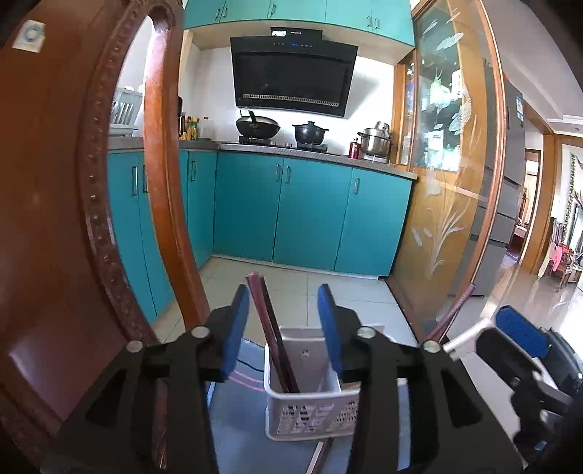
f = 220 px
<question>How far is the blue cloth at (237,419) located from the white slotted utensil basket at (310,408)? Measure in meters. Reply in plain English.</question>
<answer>Around 0.141 m.</answer>
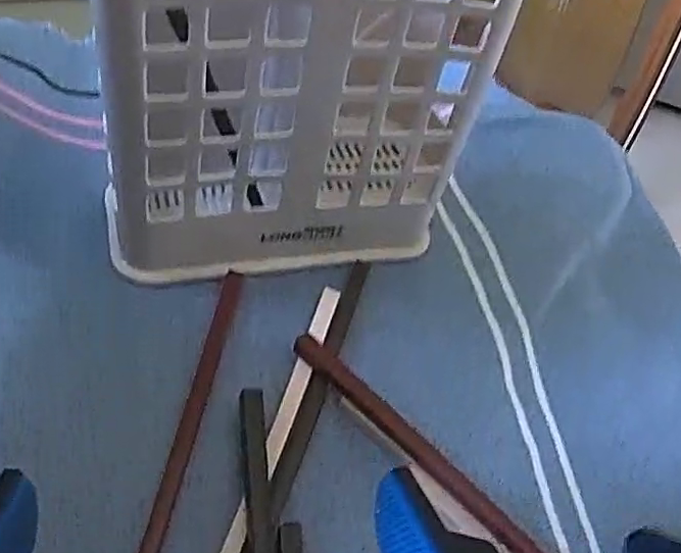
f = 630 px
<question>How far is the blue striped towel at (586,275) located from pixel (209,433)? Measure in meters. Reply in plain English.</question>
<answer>Around 0.187 m.</answer>
